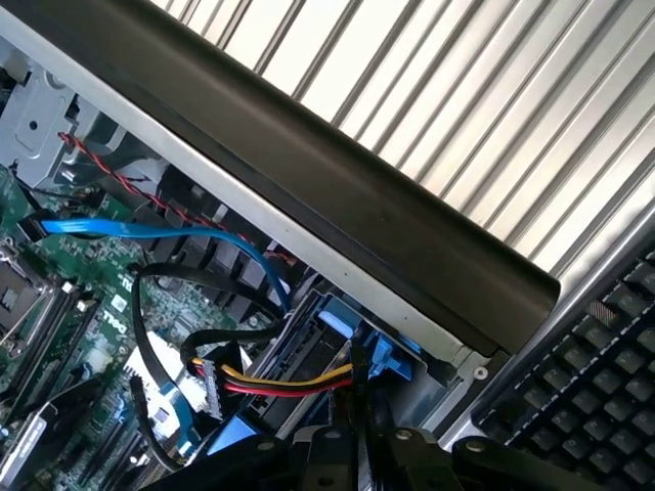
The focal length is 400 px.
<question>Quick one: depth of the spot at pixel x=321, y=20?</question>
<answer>31.5 cm.</answer>
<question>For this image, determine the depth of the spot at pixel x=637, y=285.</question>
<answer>Close to 25.9 cm.</answer>
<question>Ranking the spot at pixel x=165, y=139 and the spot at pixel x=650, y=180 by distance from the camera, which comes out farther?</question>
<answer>The spot at pixel x=650, y=180, by depth.</answer>
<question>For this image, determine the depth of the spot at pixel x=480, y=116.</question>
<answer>The depth is 29.7 cm.</answer>
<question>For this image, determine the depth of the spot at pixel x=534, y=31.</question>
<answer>Approximately 28.4 cm.</answer>
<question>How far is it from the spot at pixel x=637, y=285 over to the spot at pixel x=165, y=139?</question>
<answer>29.2 cm or so.</answer>
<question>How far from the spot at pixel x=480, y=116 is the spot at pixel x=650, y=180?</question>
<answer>Estimated: 12.4 cm.</answer>
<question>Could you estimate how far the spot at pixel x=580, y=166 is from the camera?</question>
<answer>The depth is 28.7 cm.</answer>
